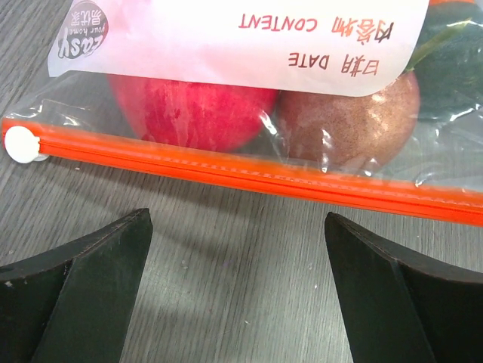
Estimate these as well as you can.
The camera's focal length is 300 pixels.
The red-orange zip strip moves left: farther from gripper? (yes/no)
No
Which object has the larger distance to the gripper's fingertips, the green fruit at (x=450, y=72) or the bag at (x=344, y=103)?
The green fruit
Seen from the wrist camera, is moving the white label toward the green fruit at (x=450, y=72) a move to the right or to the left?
Right
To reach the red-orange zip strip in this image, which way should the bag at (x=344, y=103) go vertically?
Down
